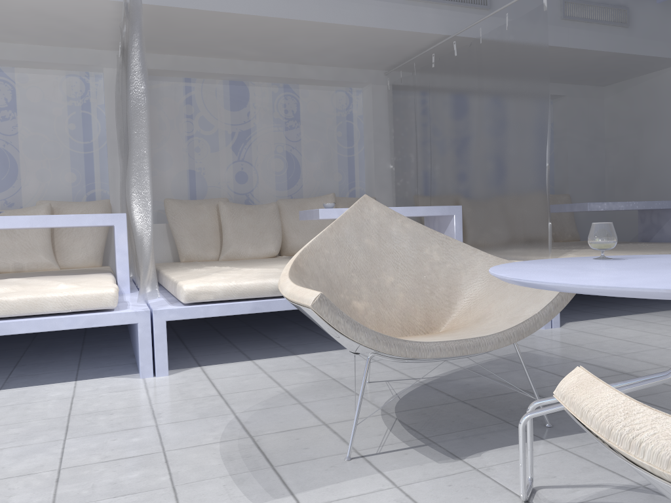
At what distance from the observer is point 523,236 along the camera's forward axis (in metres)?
3.59

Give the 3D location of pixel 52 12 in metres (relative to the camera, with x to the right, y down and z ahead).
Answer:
(-1.72, -1.46, 3.54)

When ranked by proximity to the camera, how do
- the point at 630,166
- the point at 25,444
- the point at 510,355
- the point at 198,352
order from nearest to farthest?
1. the point at 25,444
2. the point at 510,355
3. the point at 198,352
4. the point at 630,166

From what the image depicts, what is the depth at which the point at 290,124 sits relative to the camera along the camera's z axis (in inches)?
199

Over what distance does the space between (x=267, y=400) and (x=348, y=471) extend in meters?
0.71

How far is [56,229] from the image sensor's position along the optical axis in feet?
13.6

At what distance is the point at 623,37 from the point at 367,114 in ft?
7.31

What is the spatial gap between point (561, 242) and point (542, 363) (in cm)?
350

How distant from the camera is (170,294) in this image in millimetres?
3138

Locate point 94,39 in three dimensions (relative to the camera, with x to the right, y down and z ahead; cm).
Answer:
(-169, -149, 407)

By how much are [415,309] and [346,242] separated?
35 centimetres

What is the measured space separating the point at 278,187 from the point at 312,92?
0.90 m

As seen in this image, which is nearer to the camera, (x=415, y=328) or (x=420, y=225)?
(x=415, y=328)

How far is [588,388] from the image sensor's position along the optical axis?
1.98 ft

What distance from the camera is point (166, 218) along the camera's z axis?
15.4 feet

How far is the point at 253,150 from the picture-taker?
16.2 ft

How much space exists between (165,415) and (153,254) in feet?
2.85

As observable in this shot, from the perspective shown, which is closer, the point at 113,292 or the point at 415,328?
the point at 415,328

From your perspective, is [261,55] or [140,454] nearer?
[140,454]

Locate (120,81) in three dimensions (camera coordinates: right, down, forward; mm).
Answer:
(-1477, -1167, 3988)

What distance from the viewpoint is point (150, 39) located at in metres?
4.11

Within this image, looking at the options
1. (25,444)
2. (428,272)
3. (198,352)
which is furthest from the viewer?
(198,352)

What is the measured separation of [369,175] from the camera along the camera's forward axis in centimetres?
525
